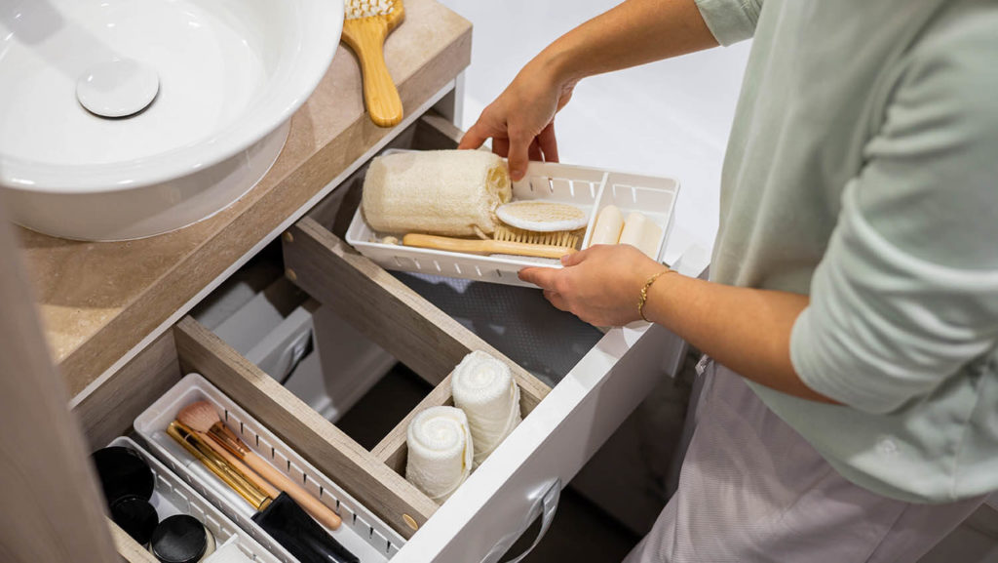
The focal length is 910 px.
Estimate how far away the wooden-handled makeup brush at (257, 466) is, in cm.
97.8
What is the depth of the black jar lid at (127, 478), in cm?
94.4
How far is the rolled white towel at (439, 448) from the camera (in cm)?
89.8
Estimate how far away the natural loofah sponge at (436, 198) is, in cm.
99.8
